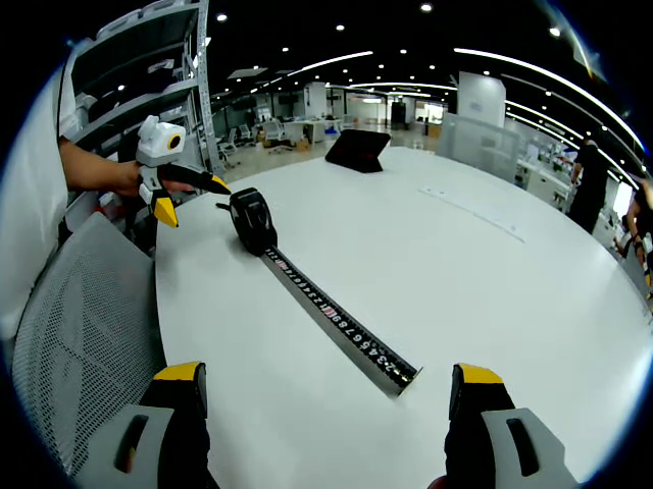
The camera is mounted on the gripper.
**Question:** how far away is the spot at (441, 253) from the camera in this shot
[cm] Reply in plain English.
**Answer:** Roughly 27.5 centimetres from the viewpoint.

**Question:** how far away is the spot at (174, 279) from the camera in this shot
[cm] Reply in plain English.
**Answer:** Roughly 26.6 centimetres from the viewpoint.

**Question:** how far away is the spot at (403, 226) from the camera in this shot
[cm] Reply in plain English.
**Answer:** Roughly 32.7 centimetres from the viewpoint.

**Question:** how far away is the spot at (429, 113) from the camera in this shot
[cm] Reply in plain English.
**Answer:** Roughly 428.5 centimetres from the viewpoint.

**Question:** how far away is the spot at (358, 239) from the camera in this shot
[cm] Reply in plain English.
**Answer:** Roughly 30.5 centimetres from the viewpoint.

